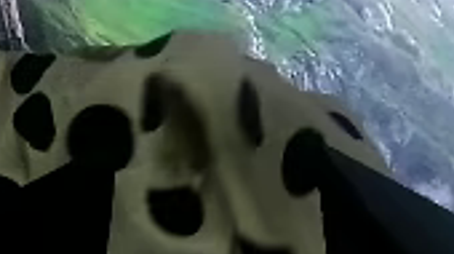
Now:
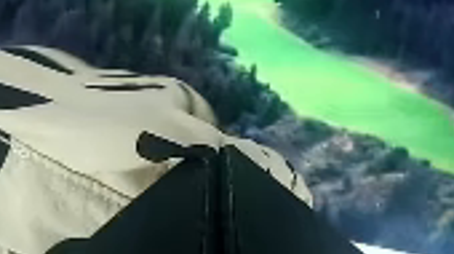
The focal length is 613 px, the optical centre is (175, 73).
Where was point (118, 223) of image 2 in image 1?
on the gripper
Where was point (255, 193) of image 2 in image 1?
on the gripper
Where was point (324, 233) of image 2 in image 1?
on the gripper
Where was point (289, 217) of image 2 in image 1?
on the gripper
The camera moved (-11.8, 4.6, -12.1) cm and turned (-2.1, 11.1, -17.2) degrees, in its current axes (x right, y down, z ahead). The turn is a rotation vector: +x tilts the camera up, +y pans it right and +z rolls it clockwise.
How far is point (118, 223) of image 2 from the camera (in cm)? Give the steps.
In image 1: it moves with the camera, so can't triangulate
Depth by eye ≈ 11.7 cm
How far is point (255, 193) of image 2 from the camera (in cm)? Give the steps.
In image 1: it moves with the camera, so can't triangulate
Depth by eye ≈ 13.4 cm
